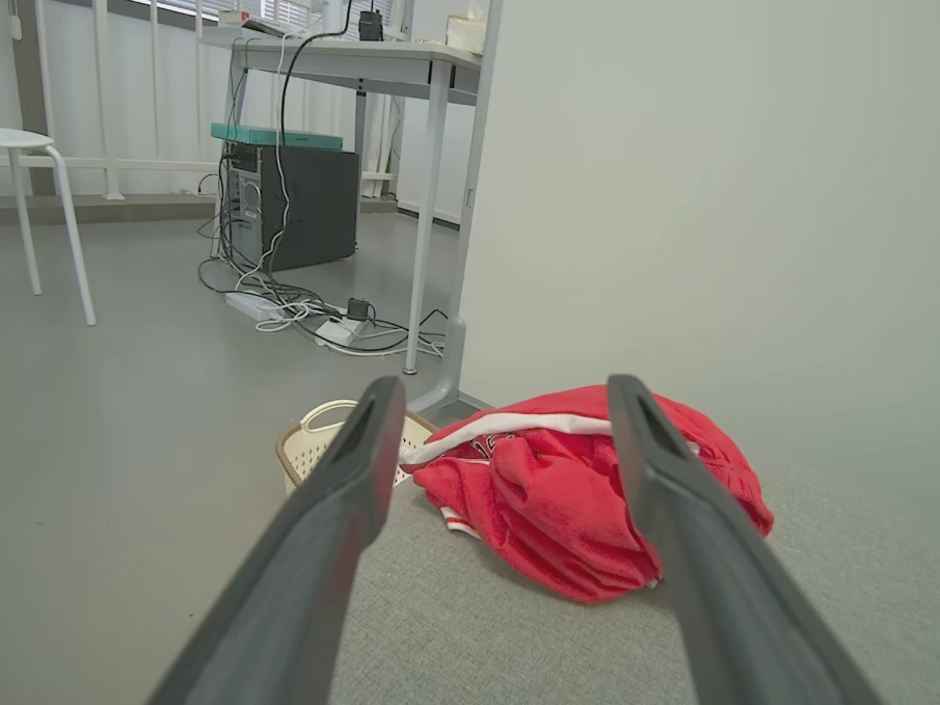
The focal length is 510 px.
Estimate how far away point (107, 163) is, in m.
1.953
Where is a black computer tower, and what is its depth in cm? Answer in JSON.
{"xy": [322, 179], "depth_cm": 180.6}
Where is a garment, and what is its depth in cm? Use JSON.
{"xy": [515, 469], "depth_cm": 28.3}
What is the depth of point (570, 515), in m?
0.259
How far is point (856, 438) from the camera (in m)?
0.737
